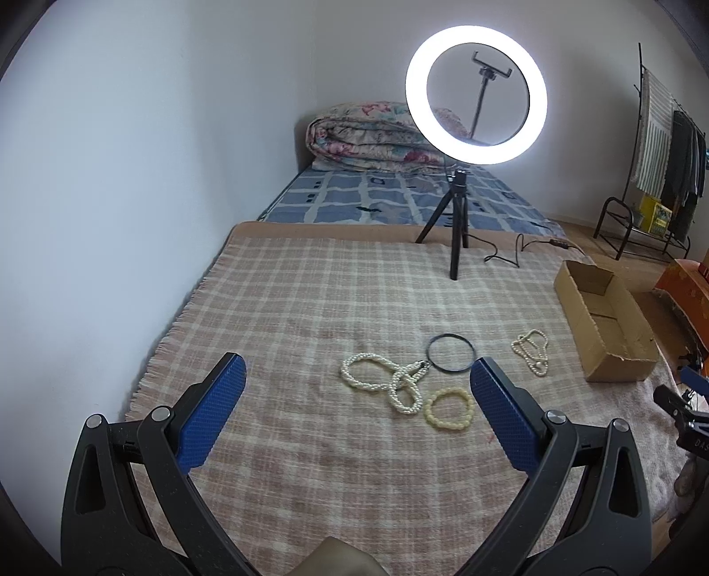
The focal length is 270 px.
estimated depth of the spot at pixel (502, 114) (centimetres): 131.9
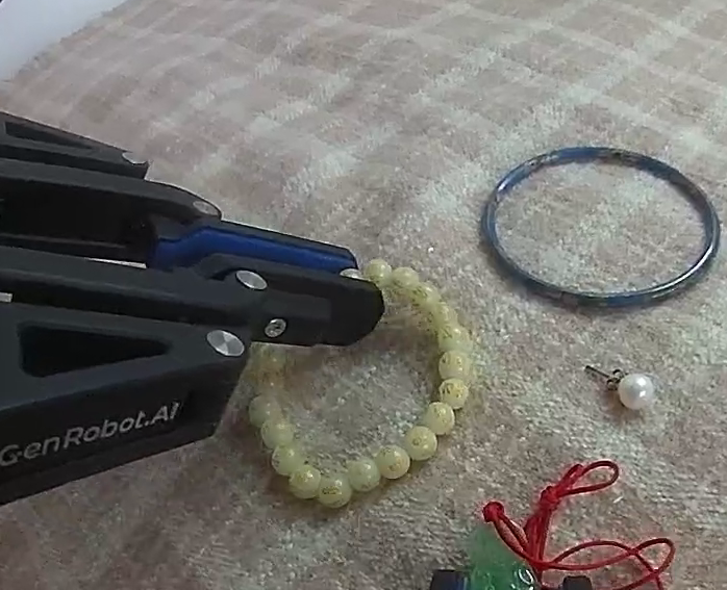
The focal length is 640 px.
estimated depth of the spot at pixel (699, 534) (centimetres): 11.6
